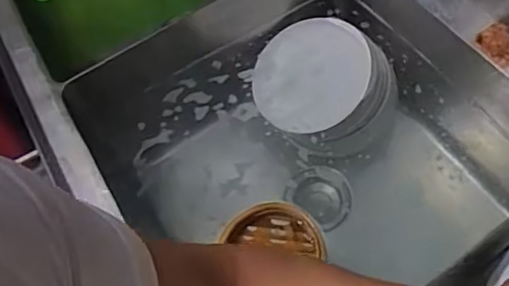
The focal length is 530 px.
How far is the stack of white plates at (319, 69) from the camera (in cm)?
90.6
